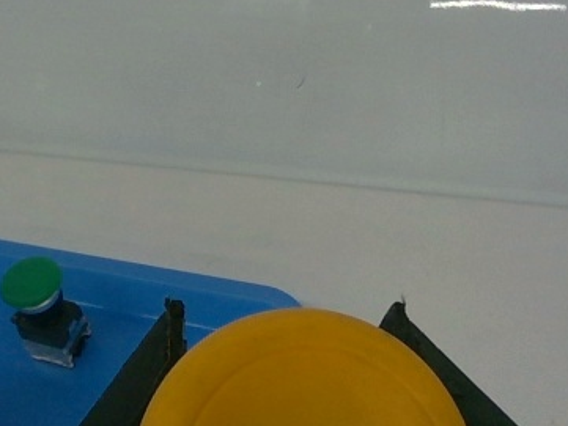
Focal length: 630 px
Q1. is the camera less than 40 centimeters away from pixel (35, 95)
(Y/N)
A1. N

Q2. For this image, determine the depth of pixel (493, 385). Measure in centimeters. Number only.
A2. 41

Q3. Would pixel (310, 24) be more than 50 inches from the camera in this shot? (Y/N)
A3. N

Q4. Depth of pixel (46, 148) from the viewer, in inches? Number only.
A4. 23

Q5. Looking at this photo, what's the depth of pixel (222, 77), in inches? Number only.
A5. 21

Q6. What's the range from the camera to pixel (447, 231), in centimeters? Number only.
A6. 50

